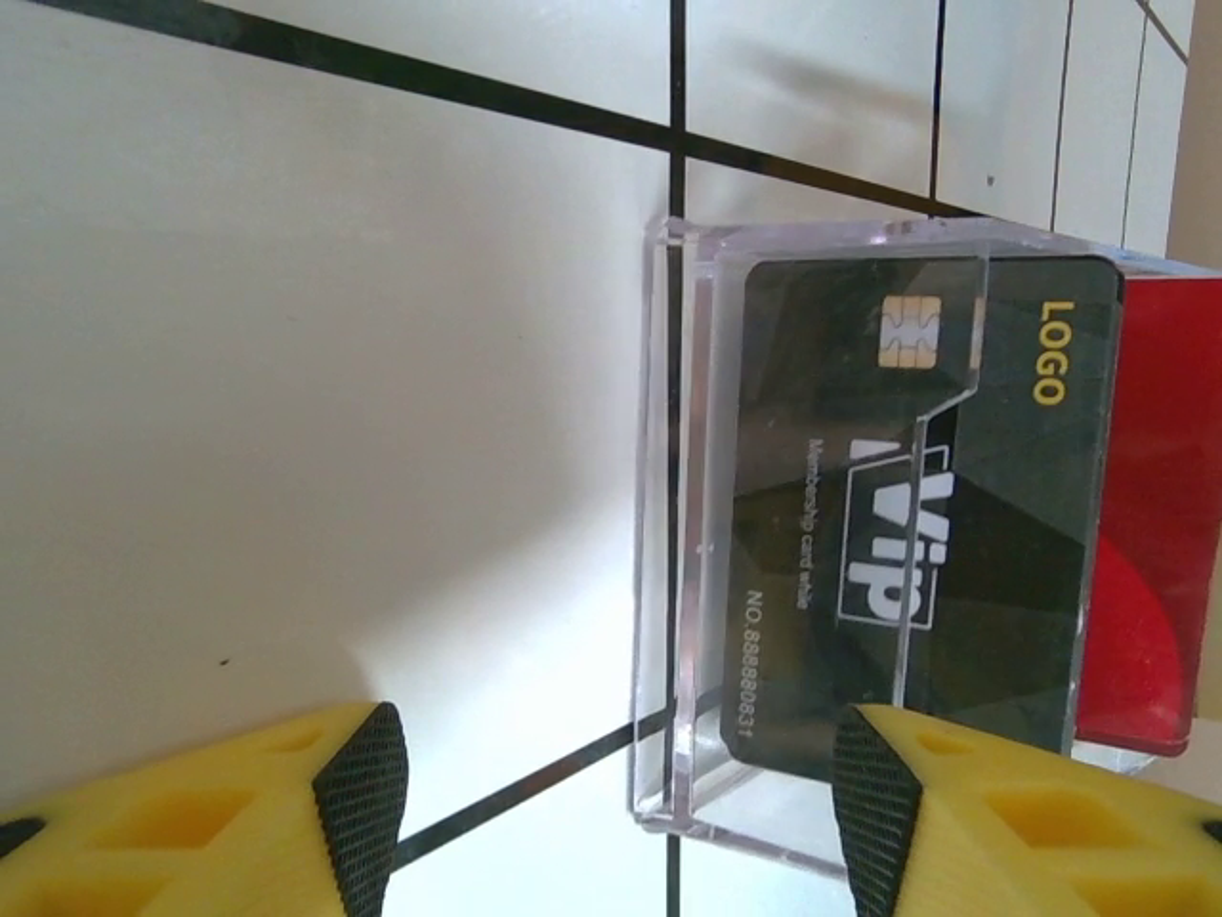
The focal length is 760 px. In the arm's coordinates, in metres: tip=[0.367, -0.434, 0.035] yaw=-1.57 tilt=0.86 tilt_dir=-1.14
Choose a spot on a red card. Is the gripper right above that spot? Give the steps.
Red card: at (1146, 554)
Spot straight below the gripper: (499, 682)
Error right in the image ≈ 0.100 m
Error up in the image ≈ 0.011 m
Image right, in the arm's axes = (cos(yaw), sin(yaw)) = (cos(-1.57), sin(-1.57)) = (0.001, -1.000)
Image up, in the arm's axes = (-sin(yaw), cos(yaw)) = (1.000, 0.001)
Move = error right × image right + error up × image up = 0.100 × (0.001, -1.000) + 0.011 × (1.000, 0.001) = (0.011, -0.100) m
Target = tip + move = (0.367, -0.434) + (0.011, -0.100) = (0.378, -0.534) m
Distance to move = √(0.011² + (-0.100)²) = 0.101 m
Lined up (within 0.02 m)? 0.101 ≥ 0.02, so no
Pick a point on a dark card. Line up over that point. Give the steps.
Dark card: at (917, 518)
Spot straight below the gripper: (499, 682)
Error right in the image ≈ 0.053 m
Error up in the image ≈ 0.022 m
Image right, in the arm's axes = (cos(yaw), sin(yaw)) = (cos(-1.57), sin(-1.57)) = (0.001, -1.000)
Image up, in the arm's axes = (-sin(yaw), cos(yaw)) = (1.000, 0.001)
Move = error right × image right + error up × image up = 0.053 × (0.001, -1.000) + 0.022 × (1.000, 0.001) = (0.022, -0.053) m
Target = tip + move = (0.367, -0.434) + (0.022, -0.053) = (0.389, -0.487) m
Distance to move = √(0.022² + (-0.053)²) = 0.057 m
Lined up already (within 0.02 m)? 0.057 ≥ 0.02, so no
